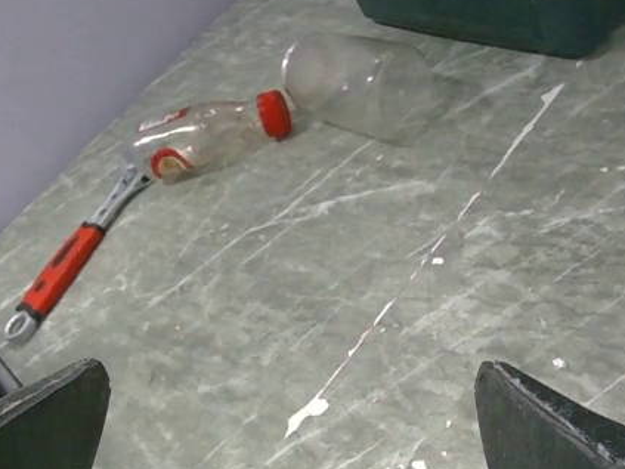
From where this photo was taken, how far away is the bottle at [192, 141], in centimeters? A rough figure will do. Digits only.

59

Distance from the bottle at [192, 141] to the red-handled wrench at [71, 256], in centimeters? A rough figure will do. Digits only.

16

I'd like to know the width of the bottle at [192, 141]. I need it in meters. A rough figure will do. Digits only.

0.06

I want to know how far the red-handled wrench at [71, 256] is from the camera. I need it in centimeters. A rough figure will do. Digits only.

61

